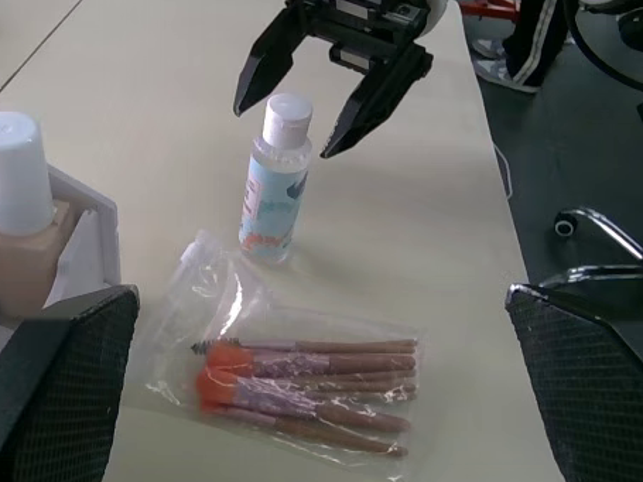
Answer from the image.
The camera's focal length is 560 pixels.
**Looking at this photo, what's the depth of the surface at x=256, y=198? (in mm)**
298 mm

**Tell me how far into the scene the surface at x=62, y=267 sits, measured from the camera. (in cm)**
22.2 cm

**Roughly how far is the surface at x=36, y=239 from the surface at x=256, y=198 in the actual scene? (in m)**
0.117 m

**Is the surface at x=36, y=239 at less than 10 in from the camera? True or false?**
True

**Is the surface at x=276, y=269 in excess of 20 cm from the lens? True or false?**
True

